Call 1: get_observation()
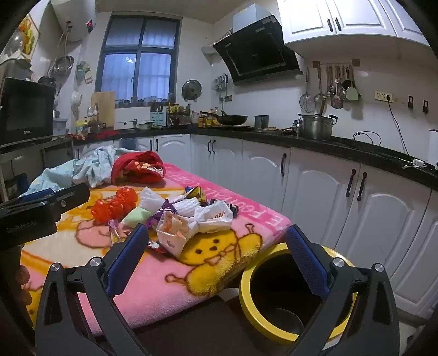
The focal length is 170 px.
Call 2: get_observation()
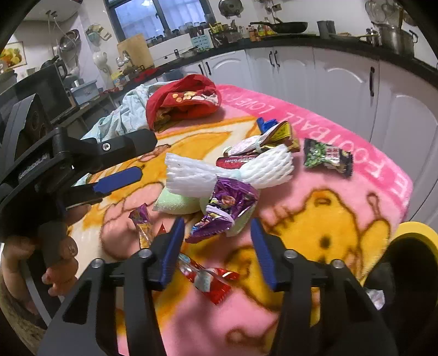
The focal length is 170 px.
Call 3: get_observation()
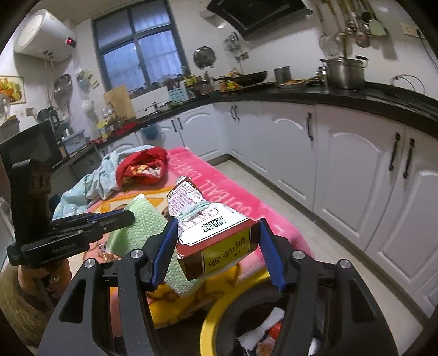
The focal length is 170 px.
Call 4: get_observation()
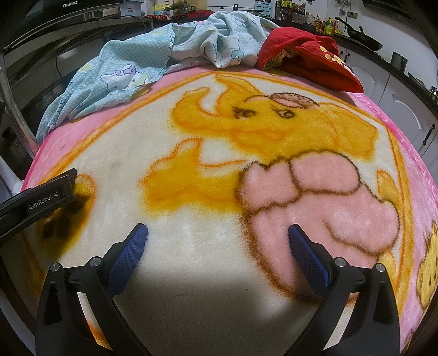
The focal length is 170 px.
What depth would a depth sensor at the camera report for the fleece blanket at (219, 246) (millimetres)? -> 99 mm
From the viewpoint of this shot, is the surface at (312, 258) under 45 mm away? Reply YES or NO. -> NO
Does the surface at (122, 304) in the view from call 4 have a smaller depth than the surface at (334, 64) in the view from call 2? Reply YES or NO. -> YES
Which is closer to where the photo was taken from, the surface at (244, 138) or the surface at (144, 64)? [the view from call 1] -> the surface at (244, 138)
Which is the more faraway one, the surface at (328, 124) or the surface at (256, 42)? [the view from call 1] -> the surface at (256, 42)
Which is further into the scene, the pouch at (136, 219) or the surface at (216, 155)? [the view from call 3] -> the surface at (216, 155)
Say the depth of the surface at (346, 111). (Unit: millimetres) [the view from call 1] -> 911 mm
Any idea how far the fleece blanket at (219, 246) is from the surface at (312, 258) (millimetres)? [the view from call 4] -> 56 mm
